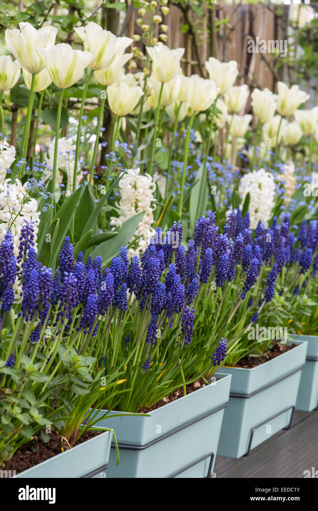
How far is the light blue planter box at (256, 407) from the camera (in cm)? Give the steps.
Edges: (306, 343), (218, 455)
Physical size ≈ 45.2 cm
Apparent size = sqrt((306 - 218)^2 + (455 - 343)^2) = 142 px
Focal length ≈ 550 px
Distance from the camera = focal length * physical size / apparent size = 550 * 45.2 / 142 = 175.1 cm
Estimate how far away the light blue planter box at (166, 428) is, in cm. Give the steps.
Edges: (95, 424), (221, 424)
Physical size ≈ 30.2 cm
Apparent size = 221 - 95 = 126 px
Distance from the camera = focal length * physical size / apparent size = 550 * 30.2 / 126 = 131.8 cm
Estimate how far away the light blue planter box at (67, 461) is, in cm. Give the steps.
Edges: (15, 477), (111, 431)
Physical size ≈ 20.4 cm
Apparent size = sqrt((111 - 15)^2 + (477 - 431)^2) = 106 px
Distance from the camera = focal length * physical size / apparent size = 550 * 20.4 / 106 = 105.8 cm
